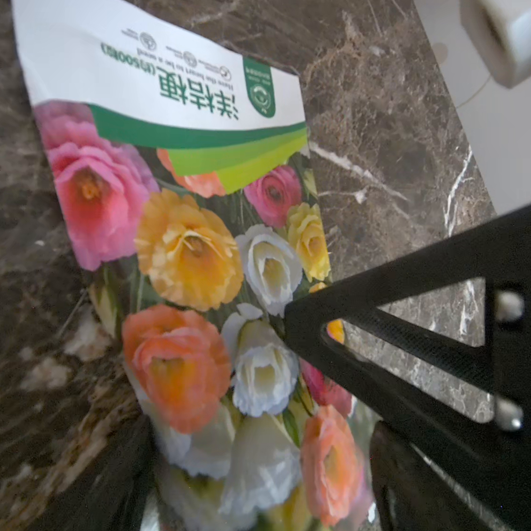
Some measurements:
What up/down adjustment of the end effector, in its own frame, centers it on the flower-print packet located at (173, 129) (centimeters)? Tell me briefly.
Move 7.6 cm up.
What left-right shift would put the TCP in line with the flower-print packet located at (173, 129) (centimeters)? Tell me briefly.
Should be 3.0 cm to the left.
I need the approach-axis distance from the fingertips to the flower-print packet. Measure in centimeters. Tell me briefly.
Still 5.9 cm.
